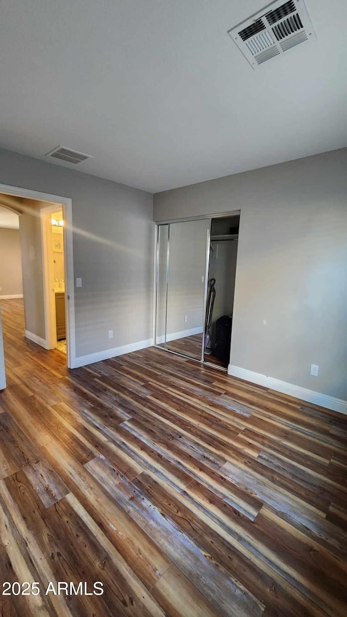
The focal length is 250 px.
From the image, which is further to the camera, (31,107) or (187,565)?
(31,107)

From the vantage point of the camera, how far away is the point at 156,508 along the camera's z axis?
5.17 ft

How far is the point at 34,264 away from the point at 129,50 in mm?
3678

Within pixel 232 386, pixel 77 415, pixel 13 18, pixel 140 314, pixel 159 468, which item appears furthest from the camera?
pixel 140 314

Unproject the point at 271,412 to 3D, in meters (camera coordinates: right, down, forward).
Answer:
(1.05, 1.11, 2.70)

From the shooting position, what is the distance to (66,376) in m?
3.36

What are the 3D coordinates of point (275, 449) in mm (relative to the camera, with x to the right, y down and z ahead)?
(873, 1199, 2154)

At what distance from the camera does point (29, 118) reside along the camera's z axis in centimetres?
208

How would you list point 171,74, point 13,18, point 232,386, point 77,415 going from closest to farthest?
1. point 13,18
2. point 171,74
3. point 77,415
4. point 232,386

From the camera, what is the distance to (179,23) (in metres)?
1.24

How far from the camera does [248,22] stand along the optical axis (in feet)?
4.06

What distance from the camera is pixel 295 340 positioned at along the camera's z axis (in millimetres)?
2959

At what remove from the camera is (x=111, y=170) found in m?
3.28

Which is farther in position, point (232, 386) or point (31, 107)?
point (232, 386)

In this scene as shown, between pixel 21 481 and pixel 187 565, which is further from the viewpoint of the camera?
pixel 21 481

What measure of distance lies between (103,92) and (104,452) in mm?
2664

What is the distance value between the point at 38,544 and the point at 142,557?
0.57m

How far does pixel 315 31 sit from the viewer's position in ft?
4.19

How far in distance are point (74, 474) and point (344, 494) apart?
6.20 ft

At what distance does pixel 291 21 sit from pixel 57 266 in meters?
5.14

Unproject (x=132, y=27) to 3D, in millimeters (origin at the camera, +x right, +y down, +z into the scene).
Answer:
(-205, -1408, 1265)

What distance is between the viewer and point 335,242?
8.57 ft

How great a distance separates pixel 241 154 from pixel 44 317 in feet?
12.3
